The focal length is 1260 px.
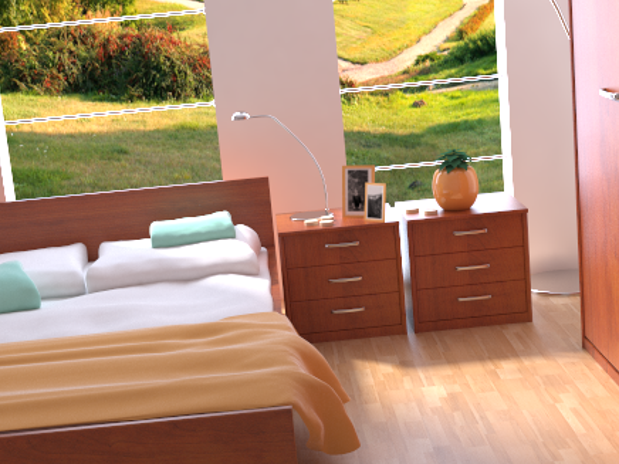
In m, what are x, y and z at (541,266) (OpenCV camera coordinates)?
(0.98, 0.14, 5.32)

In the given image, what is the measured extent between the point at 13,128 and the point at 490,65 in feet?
8.81

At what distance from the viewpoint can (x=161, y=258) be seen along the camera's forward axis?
4.45 meters

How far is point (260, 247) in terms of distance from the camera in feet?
15.8

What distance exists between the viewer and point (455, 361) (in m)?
4.26

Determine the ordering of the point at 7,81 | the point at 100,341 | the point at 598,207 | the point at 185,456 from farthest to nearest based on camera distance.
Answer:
the point at 7,81, the point at 598,207, the point at 100,341, the point at 185,456

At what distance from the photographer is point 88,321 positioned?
401 cm

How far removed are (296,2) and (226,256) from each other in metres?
1.20

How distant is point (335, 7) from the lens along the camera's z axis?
7.07m

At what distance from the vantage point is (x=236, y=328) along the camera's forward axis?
142 inches

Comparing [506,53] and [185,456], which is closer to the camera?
[185,456]

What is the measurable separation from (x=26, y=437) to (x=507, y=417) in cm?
143

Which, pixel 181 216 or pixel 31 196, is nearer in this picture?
pixel 181 216

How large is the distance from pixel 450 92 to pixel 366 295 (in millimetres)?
2742

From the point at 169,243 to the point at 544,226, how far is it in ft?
5.42

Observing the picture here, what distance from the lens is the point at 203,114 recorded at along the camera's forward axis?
721 centimetres

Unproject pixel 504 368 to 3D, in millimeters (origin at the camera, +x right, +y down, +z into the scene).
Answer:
(643, 450, 4141)

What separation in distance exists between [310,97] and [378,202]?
78 centimetres

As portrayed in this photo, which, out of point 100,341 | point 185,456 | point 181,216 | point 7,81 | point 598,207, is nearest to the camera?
point 185,456

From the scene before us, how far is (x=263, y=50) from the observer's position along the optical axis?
16.7 ft

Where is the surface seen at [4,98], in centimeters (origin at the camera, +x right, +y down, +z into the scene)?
(-170, -74, 705)

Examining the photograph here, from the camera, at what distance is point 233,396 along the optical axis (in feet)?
10.2

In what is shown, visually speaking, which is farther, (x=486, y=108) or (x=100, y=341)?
(x=486, y=108)
